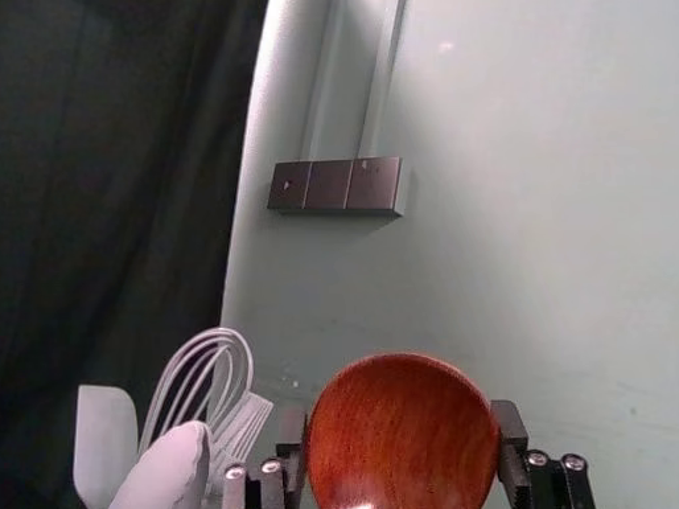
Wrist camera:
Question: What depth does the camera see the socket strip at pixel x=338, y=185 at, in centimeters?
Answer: about 85.7 cm

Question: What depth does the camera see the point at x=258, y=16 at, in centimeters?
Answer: about 101.1 cm

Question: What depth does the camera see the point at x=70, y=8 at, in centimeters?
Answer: about 78.5 cm

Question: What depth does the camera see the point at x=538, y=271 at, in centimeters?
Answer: about 68.9 cm

